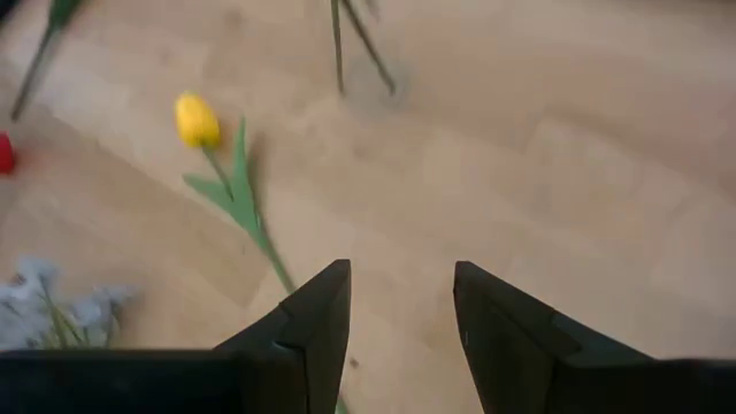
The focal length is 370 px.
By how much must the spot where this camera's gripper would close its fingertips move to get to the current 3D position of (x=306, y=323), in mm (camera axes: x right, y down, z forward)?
(-22, 2, -43)

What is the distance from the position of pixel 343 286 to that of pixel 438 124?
215 mm

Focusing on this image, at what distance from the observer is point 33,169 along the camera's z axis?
394 millimetres

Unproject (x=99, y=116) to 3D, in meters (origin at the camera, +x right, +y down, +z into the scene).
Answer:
(-0.286, -0.099, 0.390)

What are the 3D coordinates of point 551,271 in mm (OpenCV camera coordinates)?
(114, 39, 232)

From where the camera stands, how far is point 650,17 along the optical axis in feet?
0.854

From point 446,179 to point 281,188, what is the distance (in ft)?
0.429

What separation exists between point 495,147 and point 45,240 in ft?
1.381

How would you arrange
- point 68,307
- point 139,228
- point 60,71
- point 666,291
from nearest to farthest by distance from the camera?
point 666,291 < point 68,307 < point 139,228 < point 60,71

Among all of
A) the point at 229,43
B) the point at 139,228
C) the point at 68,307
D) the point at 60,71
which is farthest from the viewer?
the point at 60,71

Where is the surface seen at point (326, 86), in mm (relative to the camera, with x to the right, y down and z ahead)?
(-37, -105, 318)

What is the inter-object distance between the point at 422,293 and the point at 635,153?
0.165 metres

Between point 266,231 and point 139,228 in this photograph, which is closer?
point 266,231

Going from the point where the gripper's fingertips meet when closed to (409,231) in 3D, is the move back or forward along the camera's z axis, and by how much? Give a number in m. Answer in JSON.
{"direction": "forward", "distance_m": 0.150}

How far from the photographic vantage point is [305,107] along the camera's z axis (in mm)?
317

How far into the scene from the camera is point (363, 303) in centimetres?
25.5

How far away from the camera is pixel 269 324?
66mm

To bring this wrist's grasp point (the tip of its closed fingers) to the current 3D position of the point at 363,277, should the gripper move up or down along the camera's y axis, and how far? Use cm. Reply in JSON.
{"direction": "down", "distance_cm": 2.9}

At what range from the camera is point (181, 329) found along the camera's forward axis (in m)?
0.286

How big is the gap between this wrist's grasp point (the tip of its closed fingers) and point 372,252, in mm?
154

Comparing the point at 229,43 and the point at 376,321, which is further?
the point at 229,43

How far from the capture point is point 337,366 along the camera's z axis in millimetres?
84

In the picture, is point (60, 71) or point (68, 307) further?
point (60, 71)

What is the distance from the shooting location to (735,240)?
8.29 inches

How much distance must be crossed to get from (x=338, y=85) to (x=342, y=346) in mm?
266

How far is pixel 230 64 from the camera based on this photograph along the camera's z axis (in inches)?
14.07

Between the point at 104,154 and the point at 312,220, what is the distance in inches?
9.77
